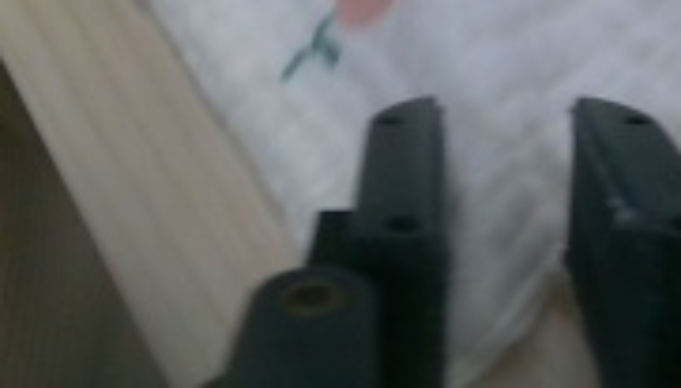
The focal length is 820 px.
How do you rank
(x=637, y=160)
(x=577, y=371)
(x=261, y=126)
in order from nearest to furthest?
(x=637, y=160), (x=577, y=371), (x=261, y=126)

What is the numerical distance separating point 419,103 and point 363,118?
0.033m

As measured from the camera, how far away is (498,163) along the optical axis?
103 millimetres

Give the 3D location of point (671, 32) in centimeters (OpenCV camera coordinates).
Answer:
(5.2, -2.5, 12.2)

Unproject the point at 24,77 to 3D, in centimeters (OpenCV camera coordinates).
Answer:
(-5.4, -2.0, 14.7)

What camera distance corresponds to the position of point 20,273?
21.8 centimetres

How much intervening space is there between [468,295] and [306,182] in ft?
0.117

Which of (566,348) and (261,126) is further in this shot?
(261,126)

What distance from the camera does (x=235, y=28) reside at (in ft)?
0.463

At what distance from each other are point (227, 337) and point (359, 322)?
2.34 inches

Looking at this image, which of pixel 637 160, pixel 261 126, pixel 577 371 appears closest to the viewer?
pixel 637 160

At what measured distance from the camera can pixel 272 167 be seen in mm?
130

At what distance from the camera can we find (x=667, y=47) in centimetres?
12.1

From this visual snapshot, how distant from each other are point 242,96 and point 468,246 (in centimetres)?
5.3

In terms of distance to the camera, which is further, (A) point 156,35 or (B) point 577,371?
(A) point 156,35

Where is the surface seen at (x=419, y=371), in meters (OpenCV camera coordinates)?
(0.007, 0.016, 0.075)

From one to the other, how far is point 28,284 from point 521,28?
14.6cm

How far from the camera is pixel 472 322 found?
0.113m

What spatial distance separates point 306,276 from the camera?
72mm

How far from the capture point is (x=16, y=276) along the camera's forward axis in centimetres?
21.8

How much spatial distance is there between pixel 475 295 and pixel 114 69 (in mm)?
76

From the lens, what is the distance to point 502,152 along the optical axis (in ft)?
0.338
